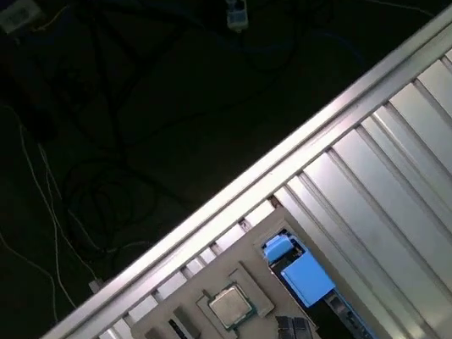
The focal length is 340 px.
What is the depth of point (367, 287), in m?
0.35
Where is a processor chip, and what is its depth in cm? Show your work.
Pixel: (230, 305)
Endpoints: (220, 292), (242, 320)
Size in the image = sqrt((242 - 220)^2 + (320 - 292)^2) = 36 px
True size ≈ 3.5 cm
Depth = focal length * true size / size in the image = 340 * 3.5 / 36 = 33.1 cm
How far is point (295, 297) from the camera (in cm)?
19.7
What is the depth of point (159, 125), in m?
1.21
